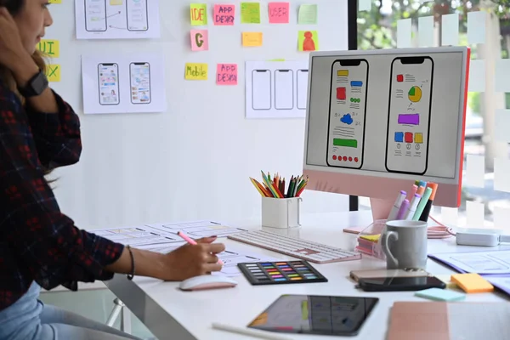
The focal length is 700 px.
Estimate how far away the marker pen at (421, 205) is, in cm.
147.1
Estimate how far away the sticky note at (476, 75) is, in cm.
235.9
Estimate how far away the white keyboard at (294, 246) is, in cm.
154.9
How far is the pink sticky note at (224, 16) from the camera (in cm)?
289.1
